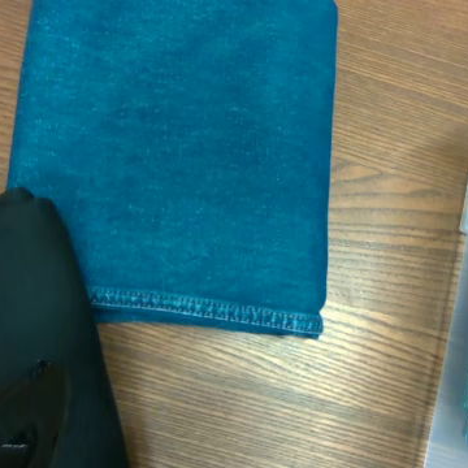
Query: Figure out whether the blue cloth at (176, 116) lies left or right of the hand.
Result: left
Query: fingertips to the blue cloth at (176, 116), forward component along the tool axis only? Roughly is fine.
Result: 9 inches
